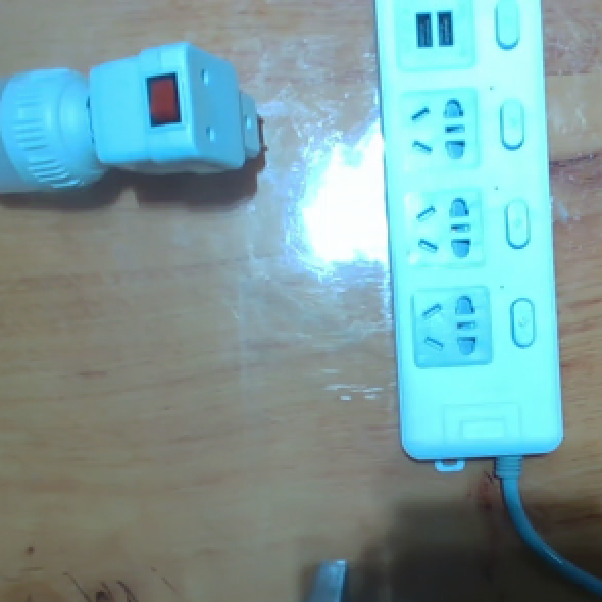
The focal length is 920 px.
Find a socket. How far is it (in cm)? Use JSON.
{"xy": [454, 309], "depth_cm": 39.3}
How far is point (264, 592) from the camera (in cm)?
42.9
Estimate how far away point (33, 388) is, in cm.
42.7
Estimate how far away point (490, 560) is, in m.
0.428
